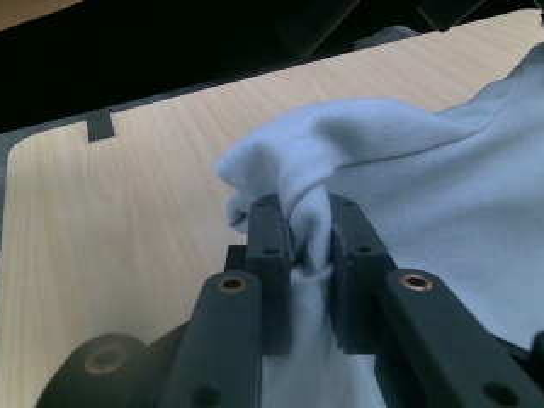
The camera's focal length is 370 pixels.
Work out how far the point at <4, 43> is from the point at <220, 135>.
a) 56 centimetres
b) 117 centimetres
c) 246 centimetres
b
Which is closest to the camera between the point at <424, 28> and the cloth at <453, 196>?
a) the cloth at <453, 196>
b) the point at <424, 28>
a
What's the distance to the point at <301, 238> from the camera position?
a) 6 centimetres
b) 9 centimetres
b
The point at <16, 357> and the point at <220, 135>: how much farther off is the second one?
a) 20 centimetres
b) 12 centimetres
b
